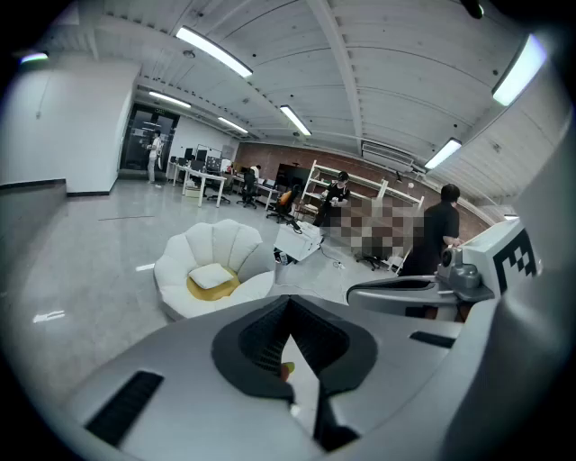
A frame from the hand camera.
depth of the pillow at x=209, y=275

0.80 m

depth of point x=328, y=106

2.19 m

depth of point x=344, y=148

3.74 m

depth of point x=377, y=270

2.64 m

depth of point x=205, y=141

4.47 m

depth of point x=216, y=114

3.38 m

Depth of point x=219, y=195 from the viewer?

3.08 m

